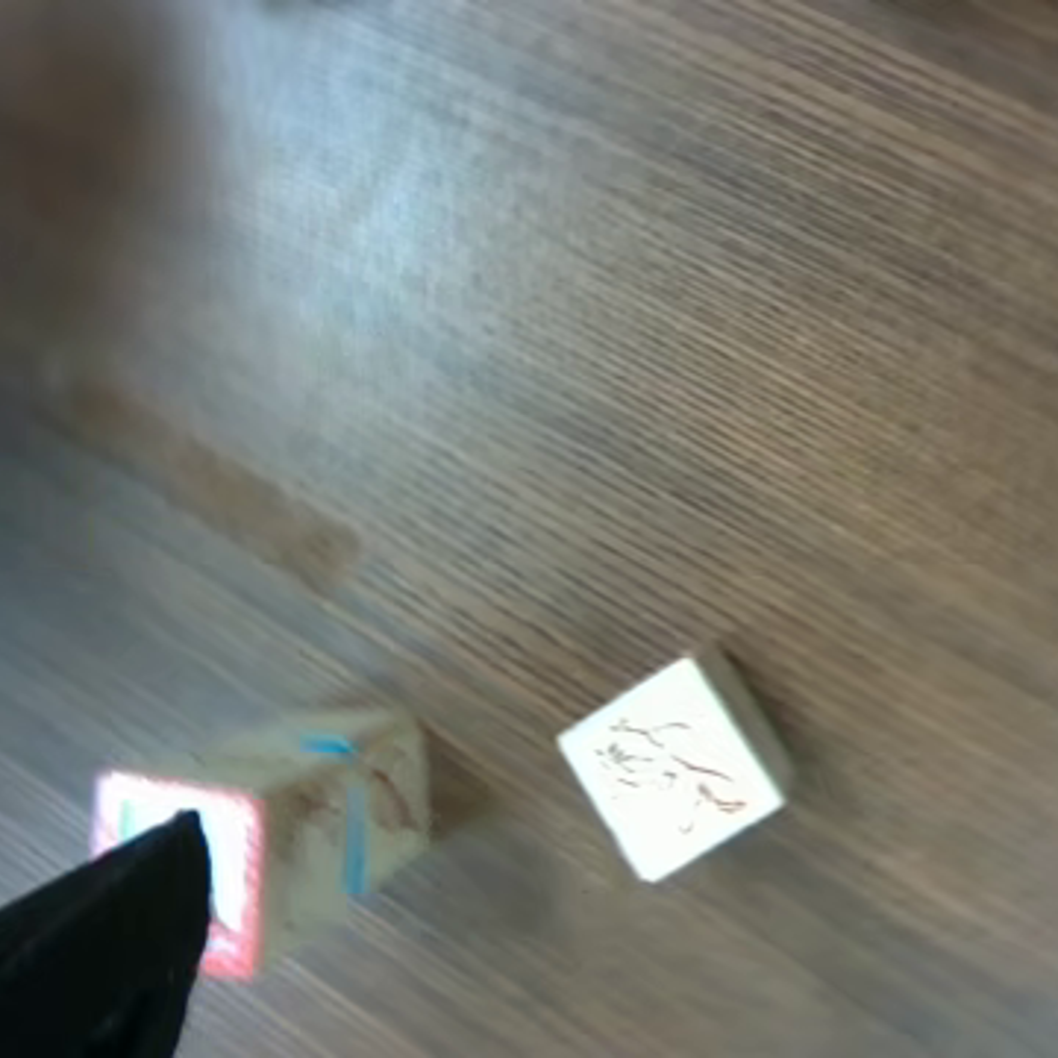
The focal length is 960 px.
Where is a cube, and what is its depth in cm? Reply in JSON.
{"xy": [680, 762], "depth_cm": 16.7}
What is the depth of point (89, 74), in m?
0.223
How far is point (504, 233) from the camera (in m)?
0.204
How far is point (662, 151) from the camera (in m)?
0.198
